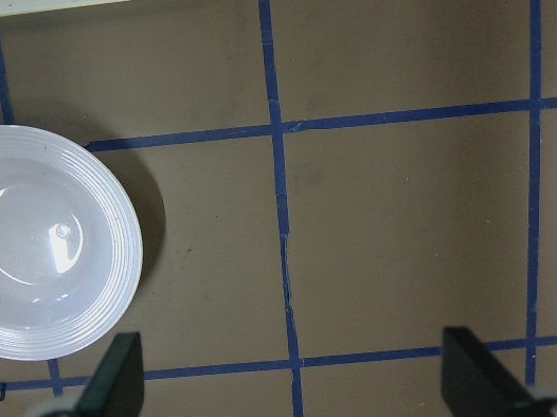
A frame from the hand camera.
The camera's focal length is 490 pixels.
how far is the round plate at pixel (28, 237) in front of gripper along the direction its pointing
That'd be 12.1 in.

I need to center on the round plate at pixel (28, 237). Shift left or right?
From what I can see, left.

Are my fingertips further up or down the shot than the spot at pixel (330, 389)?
The fingertips are further up in the shot.

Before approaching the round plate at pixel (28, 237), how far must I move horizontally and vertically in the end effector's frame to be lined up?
Move 9.0 in to the left and 1.9 in down.

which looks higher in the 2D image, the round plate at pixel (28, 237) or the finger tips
The round plate at pixel (28, 237) is higher in the 2D image.

